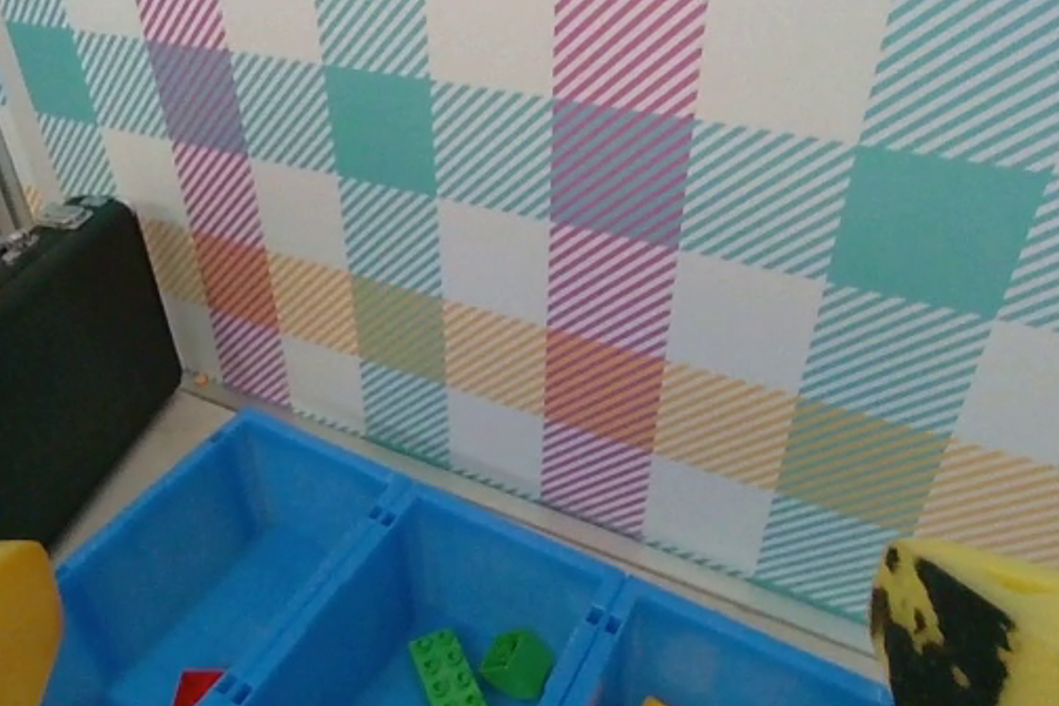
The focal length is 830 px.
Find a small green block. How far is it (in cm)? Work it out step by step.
Location: (452, 692)
Opposite edges: (425, 693), (474, 674)
Apparent span = sqrt((474 - 425)^2 + (693 - 674)^2) = 53 px
Actual span: about 3.3 cm
Depth = focal length * actual span / apparent span = 830 * 3.3 / 53 = 51.7 cm
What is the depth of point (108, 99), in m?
0.716
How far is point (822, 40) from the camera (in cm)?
42.1
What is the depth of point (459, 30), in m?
0.518
